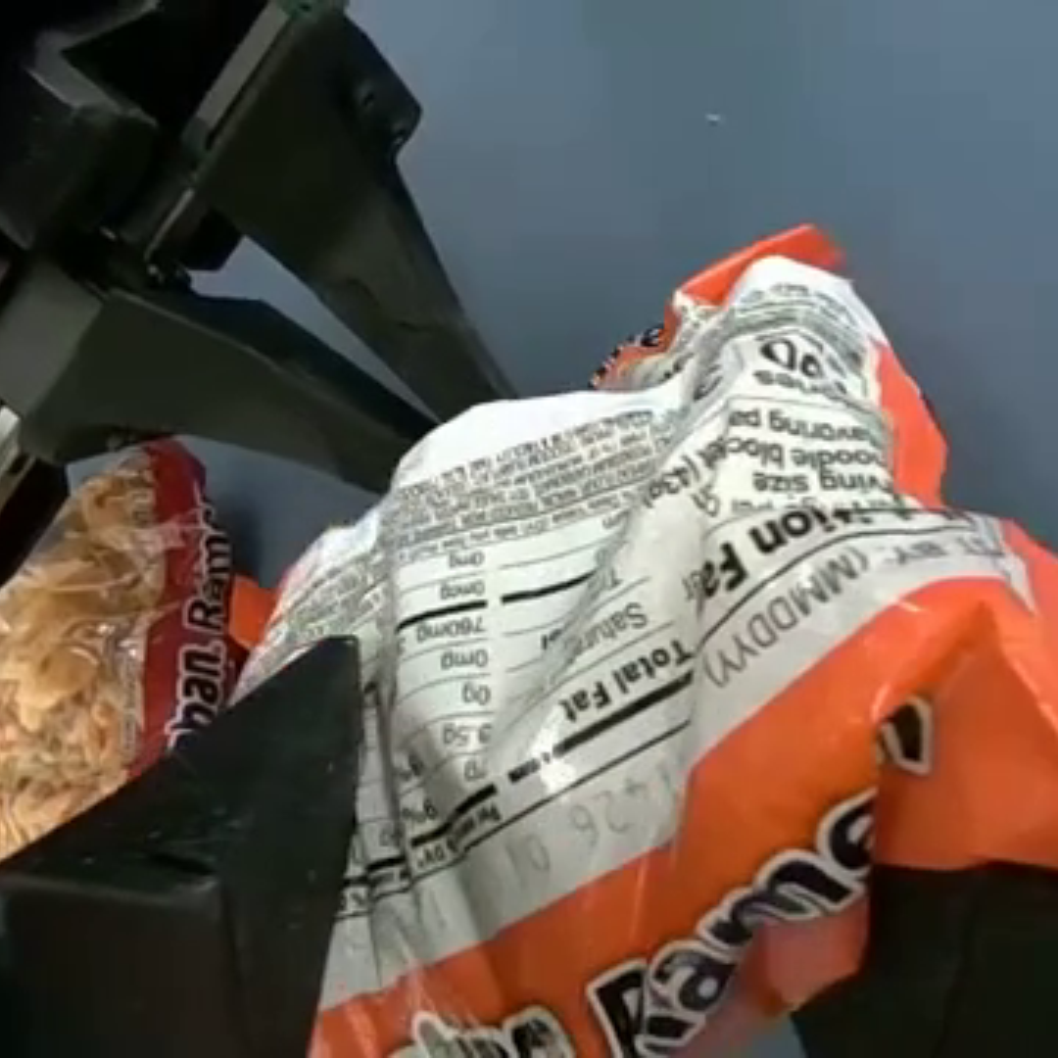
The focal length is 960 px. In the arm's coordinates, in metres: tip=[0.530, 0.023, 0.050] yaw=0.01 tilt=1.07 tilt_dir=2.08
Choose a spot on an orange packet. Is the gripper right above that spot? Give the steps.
Orange packet: at (765, 706)
Going straight down, the gripper lands at: (555, 683)
Gap right in the image ≈ 0.032 m
Gap up in the image ≈ -0.014 m
Image right, in the arm's axes = (cos(yaw), sin(yaw)) = (cos(0.01), sin(0.01)) = (1.000, 0.010)
Image up, in the arm's axes = (-sin(yaw), cos(yaw)) = (-0.010, 1.000)
Move = gap right × image right + gap up × image up = 0.032 × (1.000, 0.010) + (-0.014) × (-0.010, 1.000) = (0.032, -0.014) m
New position = tip + move = (0.530, 0.023) + (0.032, -0.014) = (0.562, 0.009) m
Length of the move = √(0.032² + (-0.014)²) = 0.035 m
Lined up (within 0.02 m)? 0.035 ≥ 0.02, so no
